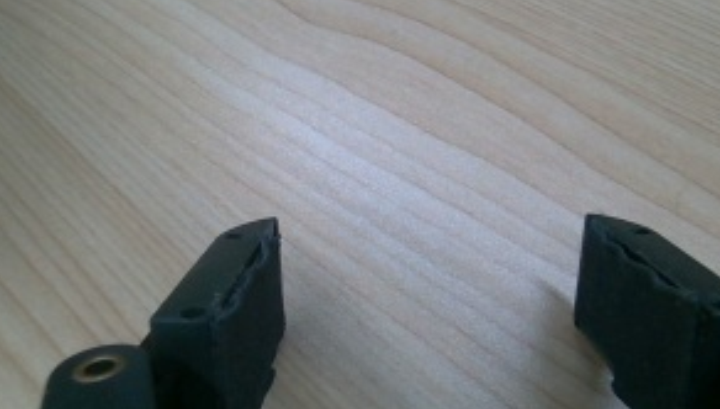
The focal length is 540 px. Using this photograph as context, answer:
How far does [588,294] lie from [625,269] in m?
0.016

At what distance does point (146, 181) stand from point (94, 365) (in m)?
0.073

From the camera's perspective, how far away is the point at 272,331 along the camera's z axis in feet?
0.288

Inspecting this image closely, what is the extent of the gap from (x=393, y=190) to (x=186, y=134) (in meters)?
0.054

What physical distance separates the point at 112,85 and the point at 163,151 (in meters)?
0.029

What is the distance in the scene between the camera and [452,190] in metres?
0.124

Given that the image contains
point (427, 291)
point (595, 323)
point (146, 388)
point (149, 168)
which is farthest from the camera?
point (149, 168)

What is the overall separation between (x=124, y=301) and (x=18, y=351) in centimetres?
2.2

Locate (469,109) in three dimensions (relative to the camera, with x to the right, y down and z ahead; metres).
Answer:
(0.028, -0.024, 0.136)

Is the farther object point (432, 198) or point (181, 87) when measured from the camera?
point (181, 87)

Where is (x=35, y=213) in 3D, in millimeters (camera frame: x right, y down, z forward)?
(-74, 2, 126)

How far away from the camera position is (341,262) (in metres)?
0.116

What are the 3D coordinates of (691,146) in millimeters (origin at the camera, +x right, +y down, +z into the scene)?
(81, -14, 127)

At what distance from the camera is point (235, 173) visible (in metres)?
0.130

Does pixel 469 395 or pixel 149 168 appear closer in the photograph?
pixel 469 395

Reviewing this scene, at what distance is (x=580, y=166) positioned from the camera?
12.5 centimetres

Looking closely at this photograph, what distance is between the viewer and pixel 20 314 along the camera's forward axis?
0.373 feet

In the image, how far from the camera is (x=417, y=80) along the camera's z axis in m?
0.143

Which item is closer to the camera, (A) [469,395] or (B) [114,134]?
(A) [469,395]

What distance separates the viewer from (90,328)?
0.365 feet

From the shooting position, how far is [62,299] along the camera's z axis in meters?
0.115

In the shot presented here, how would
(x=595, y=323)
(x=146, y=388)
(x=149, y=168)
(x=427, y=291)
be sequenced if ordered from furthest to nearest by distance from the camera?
(x=149, y=168), (x=427, y=291), (x=595, y=323), (x=146, y=388)

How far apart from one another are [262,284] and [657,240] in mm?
59
